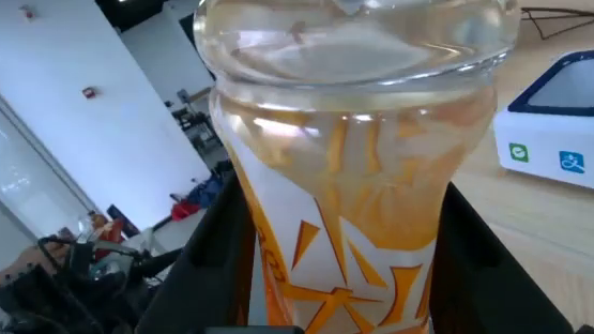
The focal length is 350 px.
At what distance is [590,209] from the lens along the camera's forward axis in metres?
0.248

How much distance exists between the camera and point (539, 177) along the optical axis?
0.298 meters

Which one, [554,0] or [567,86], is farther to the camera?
[554,0]

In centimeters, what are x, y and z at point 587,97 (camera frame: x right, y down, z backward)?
(21.8, -5.2, -25.6)

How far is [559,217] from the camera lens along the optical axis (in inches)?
10.14

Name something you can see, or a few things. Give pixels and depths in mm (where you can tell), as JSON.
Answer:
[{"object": "white scanner", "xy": [581, 133], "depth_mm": 242}, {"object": "orange bottle", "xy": [353, 197]}]

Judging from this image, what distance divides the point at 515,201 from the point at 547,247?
0.056m

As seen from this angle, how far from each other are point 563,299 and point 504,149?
130 millimetres

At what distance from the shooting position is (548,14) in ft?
1.982

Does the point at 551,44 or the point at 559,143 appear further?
the point at 551,44

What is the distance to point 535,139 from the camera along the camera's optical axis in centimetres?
27.7

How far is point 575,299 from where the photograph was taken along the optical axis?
24.0 cm

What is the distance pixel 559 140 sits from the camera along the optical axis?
259mm

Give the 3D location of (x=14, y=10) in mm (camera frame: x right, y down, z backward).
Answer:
(-2084, -1159, -2659)

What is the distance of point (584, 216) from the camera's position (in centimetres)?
24.6

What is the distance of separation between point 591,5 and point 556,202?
1.638ft

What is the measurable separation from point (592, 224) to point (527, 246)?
4.4 cm
